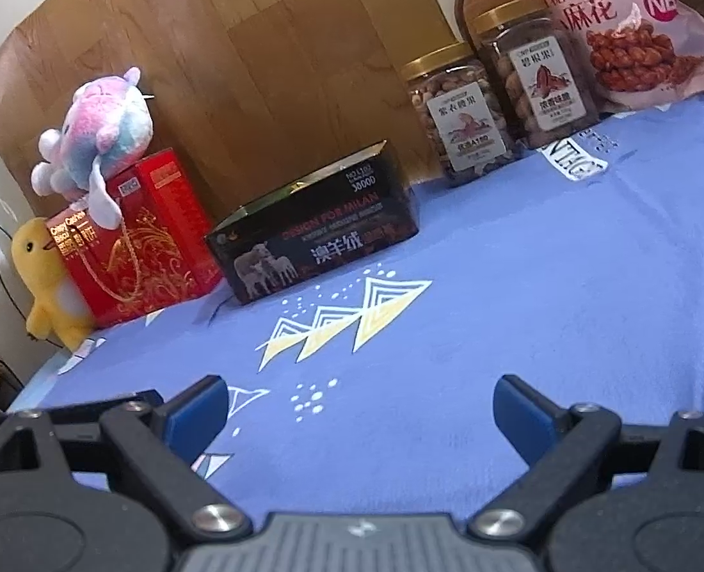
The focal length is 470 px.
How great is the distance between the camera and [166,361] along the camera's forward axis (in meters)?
0.44

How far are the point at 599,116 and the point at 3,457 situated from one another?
0.59 m

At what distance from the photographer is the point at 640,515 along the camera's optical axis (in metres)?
0.05

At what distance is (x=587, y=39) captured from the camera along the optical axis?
0.44 m

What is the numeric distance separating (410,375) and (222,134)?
0.51m

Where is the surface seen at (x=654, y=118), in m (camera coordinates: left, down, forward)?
(-0.303, -0.166, 0.387)

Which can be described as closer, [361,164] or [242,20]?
[361,164]

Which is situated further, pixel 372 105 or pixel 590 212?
pixel 372 105

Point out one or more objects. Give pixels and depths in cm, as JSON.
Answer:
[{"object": "pink snack bag", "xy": [640, 6], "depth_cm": 36.5}]

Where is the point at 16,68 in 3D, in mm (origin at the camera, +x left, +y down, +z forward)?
(570, -360, 596)

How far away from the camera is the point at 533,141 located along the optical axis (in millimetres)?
493

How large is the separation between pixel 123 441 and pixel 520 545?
0.07m

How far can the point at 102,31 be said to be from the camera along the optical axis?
0.56 meters

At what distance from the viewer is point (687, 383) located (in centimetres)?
15.3

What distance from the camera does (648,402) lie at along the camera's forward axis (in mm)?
161

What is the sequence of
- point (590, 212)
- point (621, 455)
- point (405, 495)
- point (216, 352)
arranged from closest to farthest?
1. point (621, 455)
2. point (405, 495)
3. point (590, 212)
4. point (216, 352)

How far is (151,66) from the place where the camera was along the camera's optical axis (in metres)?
0.59

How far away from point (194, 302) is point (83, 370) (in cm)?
18.1
